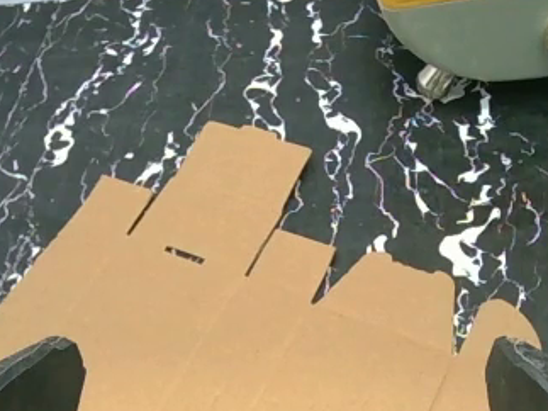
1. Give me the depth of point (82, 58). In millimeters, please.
approx. 637 millimeters
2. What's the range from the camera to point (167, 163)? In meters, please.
approx. 0.542 meters
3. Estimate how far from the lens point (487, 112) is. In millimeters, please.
approx. 514 millimeters
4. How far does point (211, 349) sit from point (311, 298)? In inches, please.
approx. 2.7 inches
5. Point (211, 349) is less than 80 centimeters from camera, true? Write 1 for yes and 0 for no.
1
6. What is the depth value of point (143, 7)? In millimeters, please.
approx. 667 millimeters
